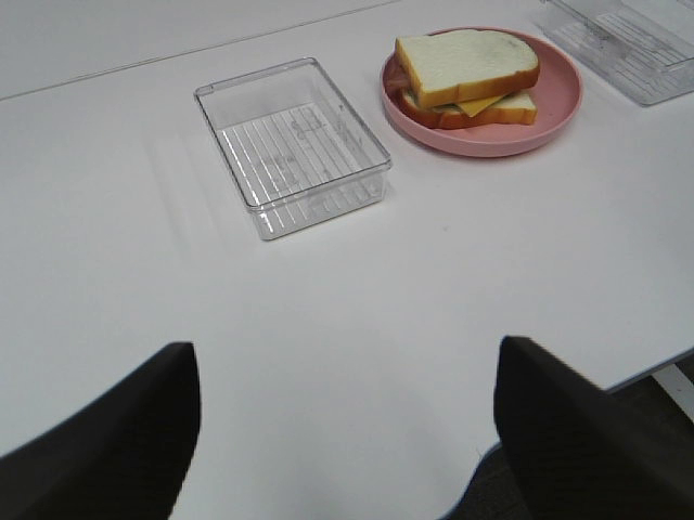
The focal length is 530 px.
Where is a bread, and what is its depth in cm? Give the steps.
Position in the image: (463, 64)
Edge pixels: (407, 73), (537, 56)
Apparent span = √((537 − 407)² + (73 − 56)²) = 131 px
Real span ≈ 13.5 cm
Depth = focal length × real span ÷ apparent span = 530 × 13.5 ÷ 131 = 54.6 cm
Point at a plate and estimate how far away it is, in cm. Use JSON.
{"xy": [557, 91], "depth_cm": 57.5}
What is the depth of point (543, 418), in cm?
9.7
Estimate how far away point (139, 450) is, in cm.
8.9
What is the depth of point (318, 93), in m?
0.584
